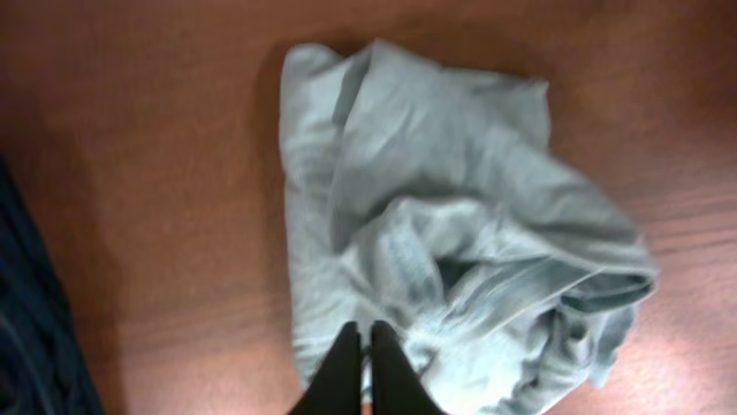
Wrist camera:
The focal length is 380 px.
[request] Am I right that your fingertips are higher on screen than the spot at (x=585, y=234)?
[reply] no
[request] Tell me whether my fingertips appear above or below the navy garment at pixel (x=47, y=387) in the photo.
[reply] above
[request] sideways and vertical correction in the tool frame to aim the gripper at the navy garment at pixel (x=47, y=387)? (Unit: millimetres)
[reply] left 203 mm / down 132 mm
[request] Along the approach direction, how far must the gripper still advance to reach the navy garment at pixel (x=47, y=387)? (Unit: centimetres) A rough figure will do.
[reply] 9 cm
